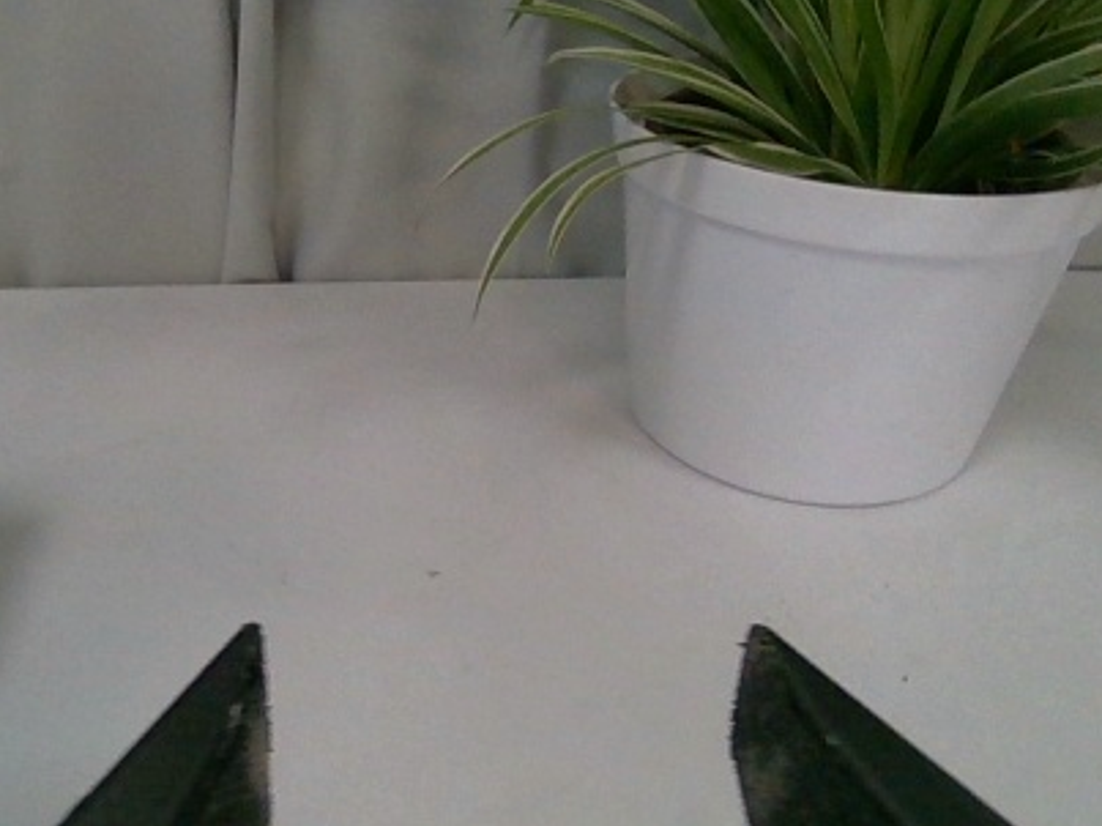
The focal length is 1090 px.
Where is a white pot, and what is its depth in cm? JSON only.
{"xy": [824, 335], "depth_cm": 36.6}
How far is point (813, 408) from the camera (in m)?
0.386
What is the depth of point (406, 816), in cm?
29.2
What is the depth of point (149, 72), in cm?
51.6
